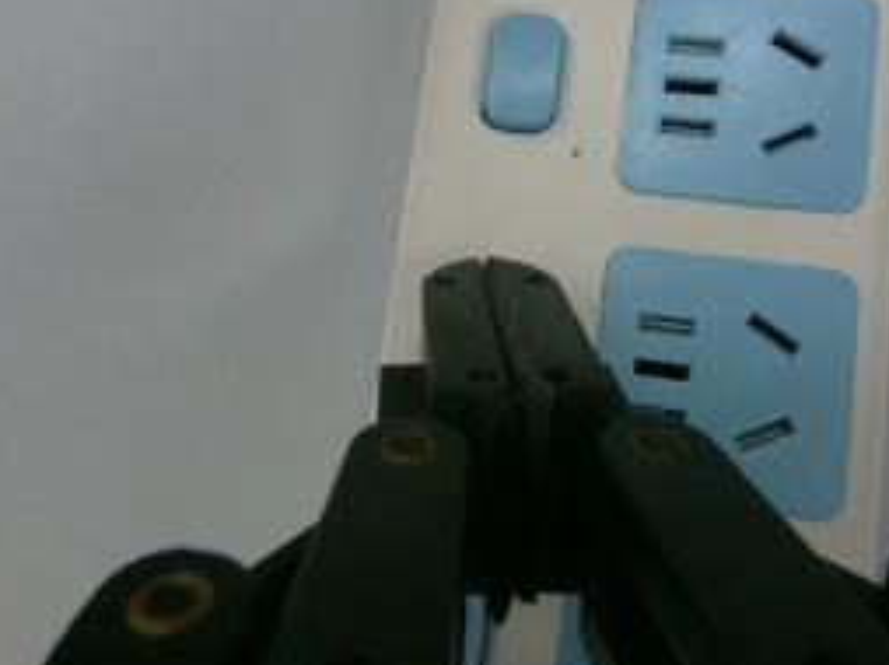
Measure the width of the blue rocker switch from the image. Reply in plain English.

Something like 1.2cm.

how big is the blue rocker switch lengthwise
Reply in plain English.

Approximately 1.9cm.

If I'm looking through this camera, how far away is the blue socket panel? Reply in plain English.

Roughly 10.5cm.

